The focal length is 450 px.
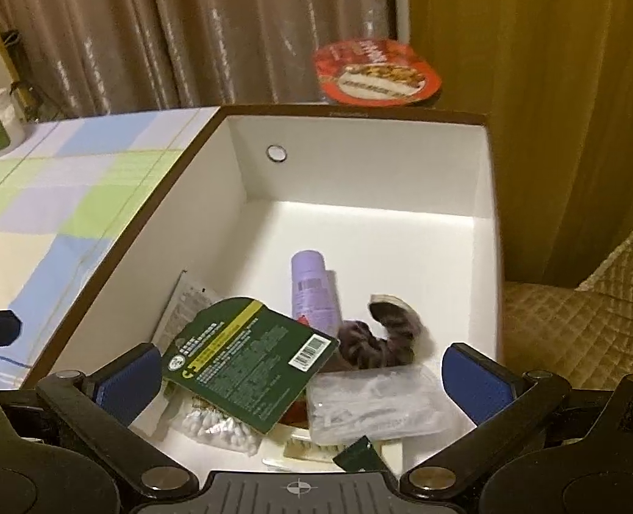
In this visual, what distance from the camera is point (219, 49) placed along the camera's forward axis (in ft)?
4.811

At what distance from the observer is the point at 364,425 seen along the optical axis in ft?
0.849

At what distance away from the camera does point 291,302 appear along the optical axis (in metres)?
0.389

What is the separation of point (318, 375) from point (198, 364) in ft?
0.271

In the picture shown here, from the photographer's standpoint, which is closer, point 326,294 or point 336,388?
point 336,388

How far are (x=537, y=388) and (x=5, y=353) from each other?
46.1cm

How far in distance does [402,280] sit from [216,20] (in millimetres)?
1357

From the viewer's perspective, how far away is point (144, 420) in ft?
0.973

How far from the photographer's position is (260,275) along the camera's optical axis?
413mm

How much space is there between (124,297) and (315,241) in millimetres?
196

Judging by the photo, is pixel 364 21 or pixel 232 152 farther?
pixel 364 21

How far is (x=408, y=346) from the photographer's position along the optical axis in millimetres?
309

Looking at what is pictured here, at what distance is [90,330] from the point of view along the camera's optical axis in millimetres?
264

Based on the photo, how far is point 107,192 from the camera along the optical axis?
53.8cm

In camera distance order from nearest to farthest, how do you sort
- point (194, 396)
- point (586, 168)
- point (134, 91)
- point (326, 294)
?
point (194, 396)
point (326, 294)
point (586, 168)
point (134, 91)

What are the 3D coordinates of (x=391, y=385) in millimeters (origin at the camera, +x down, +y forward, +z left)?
(82, 280, -48)

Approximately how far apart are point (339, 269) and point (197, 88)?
1423mm

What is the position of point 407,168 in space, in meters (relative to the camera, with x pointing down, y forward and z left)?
(-0.081, 0.410, -0.084)

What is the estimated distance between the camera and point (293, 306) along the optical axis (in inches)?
14.39

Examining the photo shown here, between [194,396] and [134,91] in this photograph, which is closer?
[194,396]

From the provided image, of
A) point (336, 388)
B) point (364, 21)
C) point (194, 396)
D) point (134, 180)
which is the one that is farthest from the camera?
point (364, 21)

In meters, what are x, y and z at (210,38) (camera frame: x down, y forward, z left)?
(-0.770, 1.451, 0.370)

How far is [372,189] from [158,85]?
1.412m
